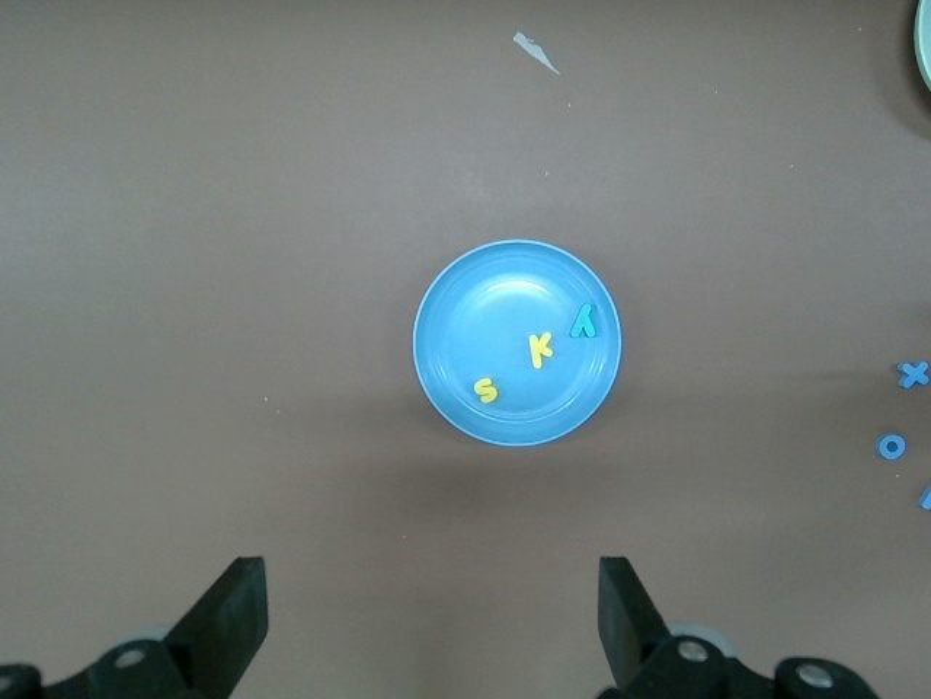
remaining TCP advance to the blue plate at pixel column 515, row 326? 0.394 meters
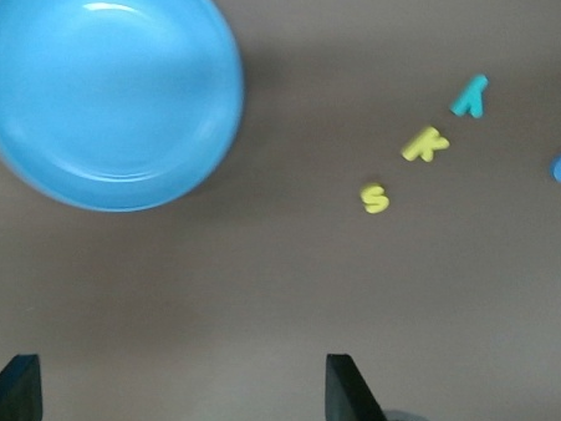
remaining TCP advance to the blue plate at pixel column 105, row 67? 0.215 meters
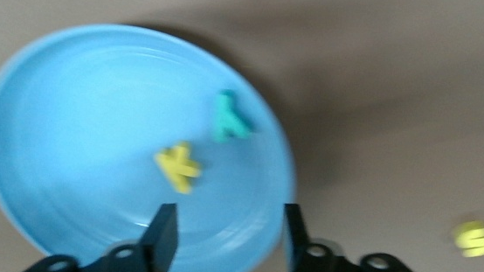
remaining TCP advance to the blue plate at pixel column 79, row 110? 0.059 meters
